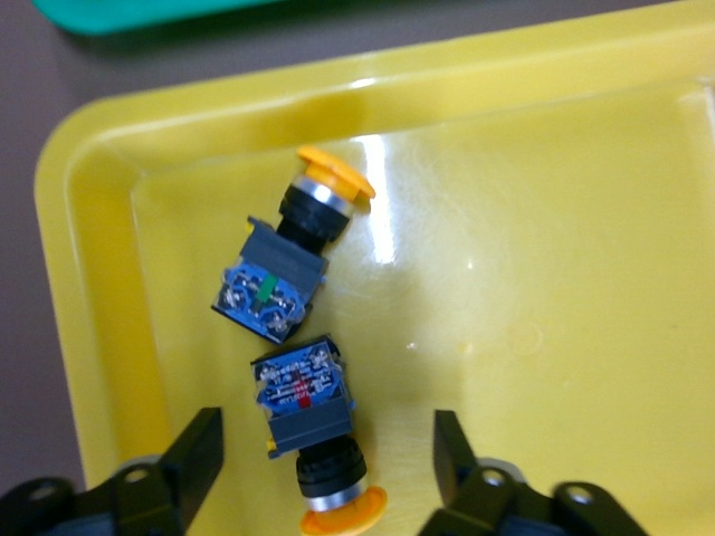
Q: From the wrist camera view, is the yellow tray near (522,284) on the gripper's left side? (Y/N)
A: N.
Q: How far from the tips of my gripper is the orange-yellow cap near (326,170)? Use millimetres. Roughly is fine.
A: Roughly 100 mm.
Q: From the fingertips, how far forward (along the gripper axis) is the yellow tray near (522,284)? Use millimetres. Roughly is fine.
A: Roughly 44 mm.
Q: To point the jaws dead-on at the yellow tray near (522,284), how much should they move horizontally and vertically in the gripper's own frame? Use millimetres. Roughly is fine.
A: Right 87 mm and up 48 mm.
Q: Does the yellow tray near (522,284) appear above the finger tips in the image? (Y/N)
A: Y.
